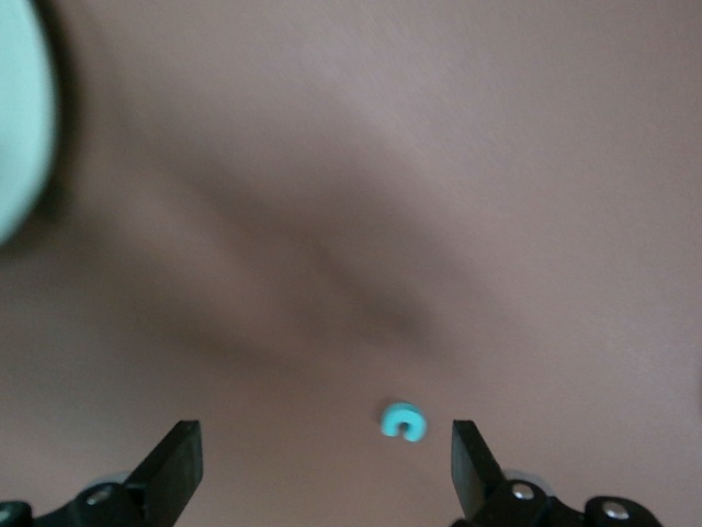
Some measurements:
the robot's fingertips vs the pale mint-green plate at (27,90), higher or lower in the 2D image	lower
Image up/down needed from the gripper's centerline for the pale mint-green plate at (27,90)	up
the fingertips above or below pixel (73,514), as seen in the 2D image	above
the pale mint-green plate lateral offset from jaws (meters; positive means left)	0.142
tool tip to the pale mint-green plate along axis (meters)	0.045
